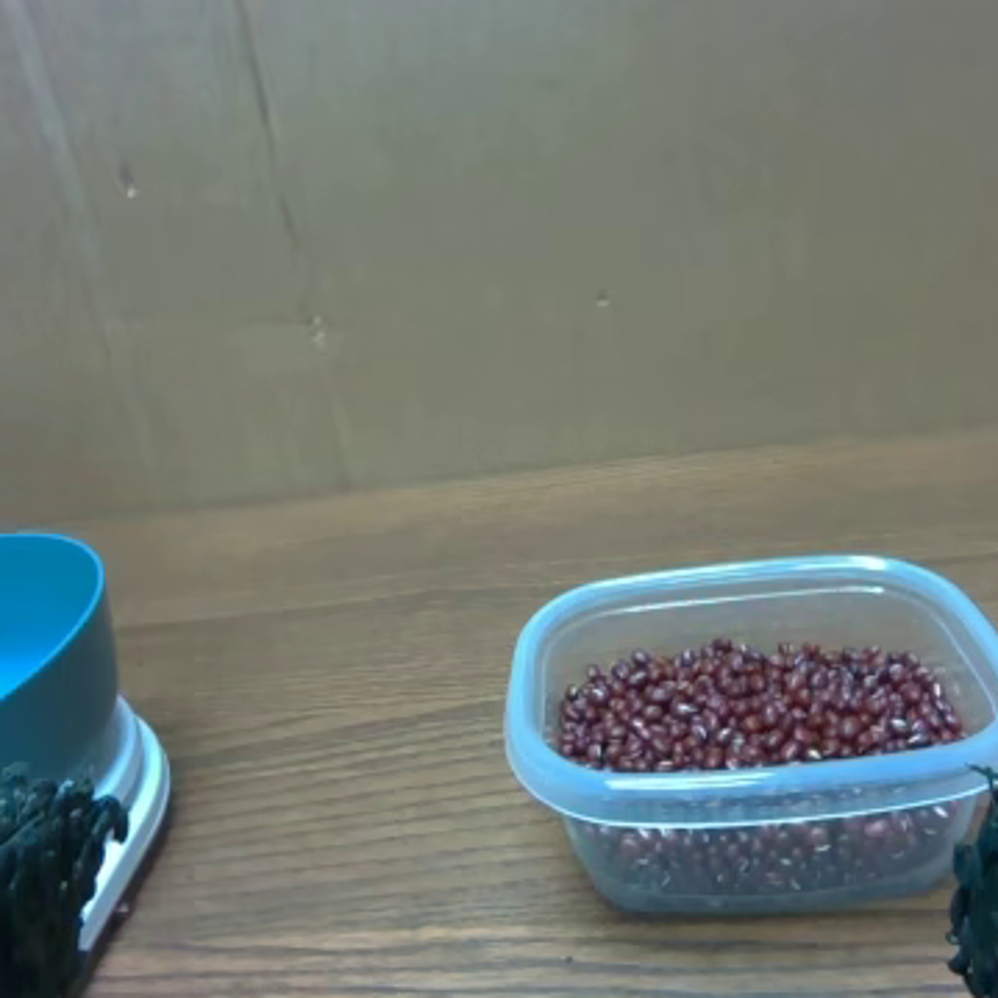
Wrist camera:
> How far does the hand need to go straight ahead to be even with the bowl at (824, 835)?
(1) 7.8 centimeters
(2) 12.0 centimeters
(2)
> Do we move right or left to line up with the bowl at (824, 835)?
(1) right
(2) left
(1)
